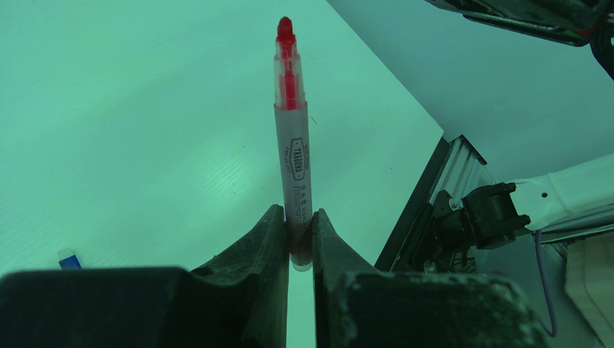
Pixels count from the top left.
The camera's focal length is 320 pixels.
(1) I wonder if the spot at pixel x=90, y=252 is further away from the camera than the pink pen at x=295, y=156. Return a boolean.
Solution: True
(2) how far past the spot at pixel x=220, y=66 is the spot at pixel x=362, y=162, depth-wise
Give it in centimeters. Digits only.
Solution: 7.4
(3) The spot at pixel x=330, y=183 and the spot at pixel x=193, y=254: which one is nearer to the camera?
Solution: spot at pixel x=193, y=254
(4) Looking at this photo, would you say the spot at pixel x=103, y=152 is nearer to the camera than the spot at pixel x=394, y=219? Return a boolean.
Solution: True
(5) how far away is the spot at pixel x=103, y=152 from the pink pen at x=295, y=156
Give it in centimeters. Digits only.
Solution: 29.8
